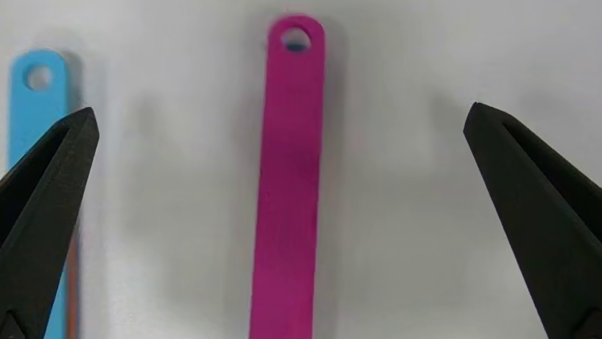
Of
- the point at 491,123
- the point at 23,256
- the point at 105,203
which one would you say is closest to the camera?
the point at 23,256

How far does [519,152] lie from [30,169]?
10.3cm

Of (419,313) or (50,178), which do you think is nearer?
(50,178)

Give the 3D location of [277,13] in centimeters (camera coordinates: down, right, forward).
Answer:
(-5.6, -0.9, 17.0)

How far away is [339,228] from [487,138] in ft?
0.200

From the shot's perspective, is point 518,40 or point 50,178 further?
point 518,40

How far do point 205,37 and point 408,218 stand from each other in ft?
0.309

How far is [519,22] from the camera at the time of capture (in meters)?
0.176

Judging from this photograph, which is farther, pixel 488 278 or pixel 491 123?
pixel 488 278

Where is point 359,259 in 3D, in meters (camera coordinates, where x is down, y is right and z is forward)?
(0.030, 0.019, 0.164)

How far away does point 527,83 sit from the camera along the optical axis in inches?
6.86

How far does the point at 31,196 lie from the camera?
0.086 m

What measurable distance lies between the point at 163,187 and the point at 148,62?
0.045m

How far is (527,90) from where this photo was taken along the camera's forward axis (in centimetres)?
17.4

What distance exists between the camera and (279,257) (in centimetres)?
15.1

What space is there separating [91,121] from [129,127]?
0.157 ft

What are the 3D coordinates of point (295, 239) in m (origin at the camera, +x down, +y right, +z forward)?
(0.022, -0.002, 0.152)

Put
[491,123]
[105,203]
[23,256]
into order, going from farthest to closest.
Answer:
1. [105,203]
2. [491,123]
3. [23,256]

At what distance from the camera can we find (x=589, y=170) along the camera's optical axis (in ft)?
0.566

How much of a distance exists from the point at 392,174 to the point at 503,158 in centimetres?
5.7

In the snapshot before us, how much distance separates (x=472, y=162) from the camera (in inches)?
6.70

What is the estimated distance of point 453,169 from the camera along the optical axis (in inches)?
6.67

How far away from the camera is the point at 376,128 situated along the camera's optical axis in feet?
0.554
